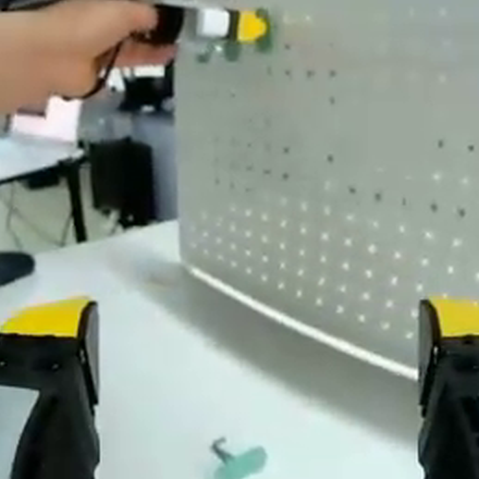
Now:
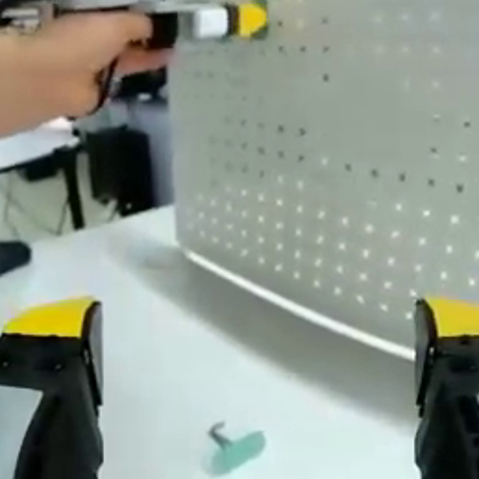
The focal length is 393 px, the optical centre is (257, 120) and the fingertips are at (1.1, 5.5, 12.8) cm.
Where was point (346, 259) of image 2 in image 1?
[349, 279]
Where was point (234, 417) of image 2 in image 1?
[236, 433]
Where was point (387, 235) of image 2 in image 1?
[390, 256]
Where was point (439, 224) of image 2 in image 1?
[441, 246]
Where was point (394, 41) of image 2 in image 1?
[400, 66]
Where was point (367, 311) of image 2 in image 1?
[369, 330]
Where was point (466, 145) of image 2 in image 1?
[469, 169]
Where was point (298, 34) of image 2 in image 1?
[305, 57]
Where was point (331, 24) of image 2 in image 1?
[338, 48]
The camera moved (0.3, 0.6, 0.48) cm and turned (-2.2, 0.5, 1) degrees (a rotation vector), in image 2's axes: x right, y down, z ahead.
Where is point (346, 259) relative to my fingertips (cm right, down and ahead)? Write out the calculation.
Same point in image 1: (349, 279)
Lens distortion: too large to triangulate
Depth ~ 34.7 cm
Right of the camera ~ 8.4 cm
Down from the camera ~ 13.2 cm
From the fingertips = (right, down, depth) - fingertips = (8.4, 13.2, 34.7) - (1.1, 5.5, 12.8) = (7.3, 7.7, 21.9) cm
Between the fingers? no
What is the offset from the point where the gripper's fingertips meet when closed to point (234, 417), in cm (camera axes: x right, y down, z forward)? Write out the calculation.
Same point in image 1: (236, 433)
Lens distortion: too large to triangulate
Depth ~ 24.6 cm
Right of the camera ~ -1.8 cm
Down from the camera ~ 23.7 cm
From the fingertips = (right, down, depth) - fingertips = (-1.8, 23.7, 24.6) - (1.1, 5.5, 12.8) = (-2.9, 18.2, 11.8) cm
Between the fingers? no
